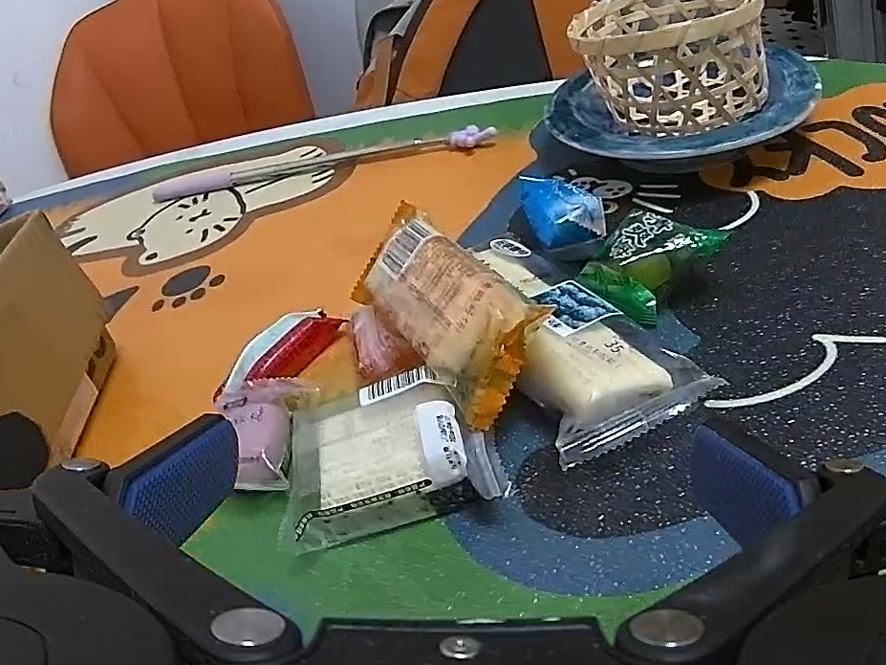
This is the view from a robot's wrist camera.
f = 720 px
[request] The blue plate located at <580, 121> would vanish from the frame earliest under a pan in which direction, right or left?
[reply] Left
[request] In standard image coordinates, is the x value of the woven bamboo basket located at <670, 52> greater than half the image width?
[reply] Yes
